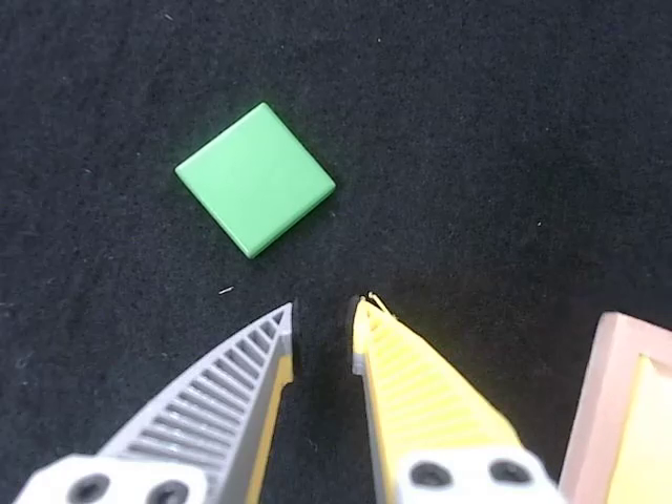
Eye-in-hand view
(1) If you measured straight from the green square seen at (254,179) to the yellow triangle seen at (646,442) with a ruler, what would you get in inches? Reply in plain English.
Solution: About 5.5 in apart.
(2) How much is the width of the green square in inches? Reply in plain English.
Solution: 1.3 in or so.
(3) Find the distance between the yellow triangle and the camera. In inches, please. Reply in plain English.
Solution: Close to 5.5 in.
